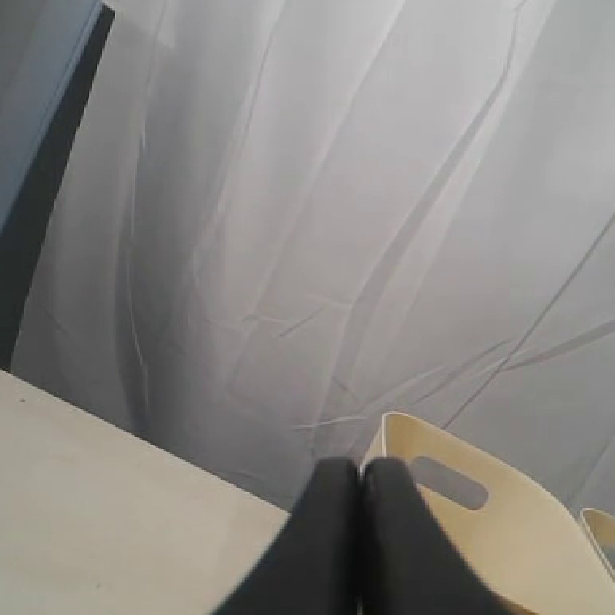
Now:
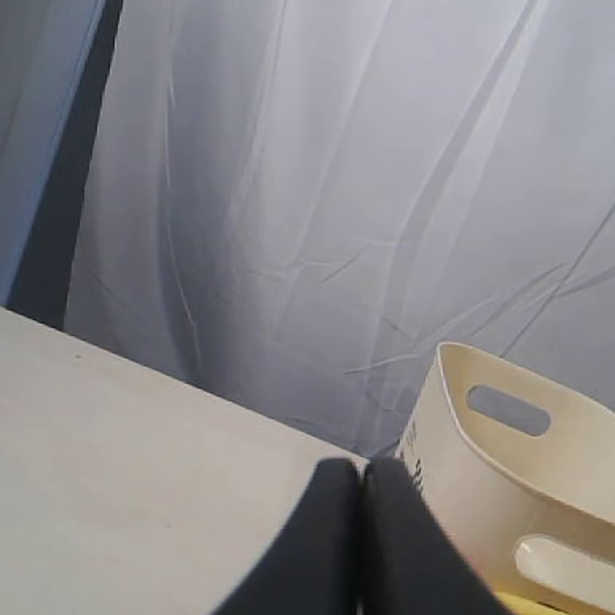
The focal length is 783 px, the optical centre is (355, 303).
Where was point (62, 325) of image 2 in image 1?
[10, 365]
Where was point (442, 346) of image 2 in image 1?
[387, 416]
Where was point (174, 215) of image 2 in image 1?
[134, 260]
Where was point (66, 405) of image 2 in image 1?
[5, 452]
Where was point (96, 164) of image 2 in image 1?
[60, 204]
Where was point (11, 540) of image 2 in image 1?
out of view
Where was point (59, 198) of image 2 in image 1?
[20, 232]
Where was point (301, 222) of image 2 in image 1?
[261, 278]
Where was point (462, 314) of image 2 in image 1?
[411, 381]
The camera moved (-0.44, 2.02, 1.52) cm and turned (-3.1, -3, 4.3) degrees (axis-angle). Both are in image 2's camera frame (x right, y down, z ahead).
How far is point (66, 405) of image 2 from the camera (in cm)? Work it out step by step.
Match in image 1: (5, 452)
Lens distortion: small
With the camera's turn undone = (5, 452) rotated by (3.1, 3, -4.3) degrees = (66, 429)
Shift in y = 429 − 405 = 24 px
Pixels from centre = 429 − 303 = 126 px
Depth = (focal length × move down − pixels from centre × move ahead) / shift = (783 × 2.02 − 126 × 1.52) / 24 = (1581.66 − 191.52) / 24 = 1390.14 / 24 = 57.9 cm
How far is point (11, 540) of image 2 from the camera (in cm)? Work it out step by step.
Match in image 1: out of view, so can't triangulate
Depth by eye ≈ 43.5 cm
